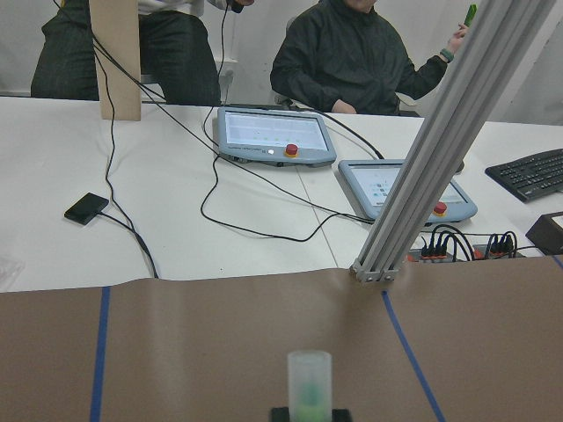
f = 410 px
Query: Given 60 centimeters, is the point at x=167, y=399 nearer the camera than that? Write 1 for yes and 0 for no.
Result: 1
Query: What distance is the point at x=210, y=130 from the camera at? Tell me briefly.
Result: 107.7 centimeters or so.
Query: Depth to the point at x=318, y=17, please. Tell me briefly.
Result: Somewhere near 158.8 centimeters.
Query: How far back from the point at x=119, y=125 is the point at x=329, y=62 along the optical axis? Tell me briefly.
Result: About 58.9 centimeters further away.
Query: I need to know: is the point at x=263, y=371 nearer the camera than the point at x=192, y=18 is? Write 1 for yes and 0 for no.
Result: 1
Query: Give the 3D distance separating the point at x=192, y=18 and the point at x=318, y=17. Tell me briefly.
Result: approx 57.9 centimeters
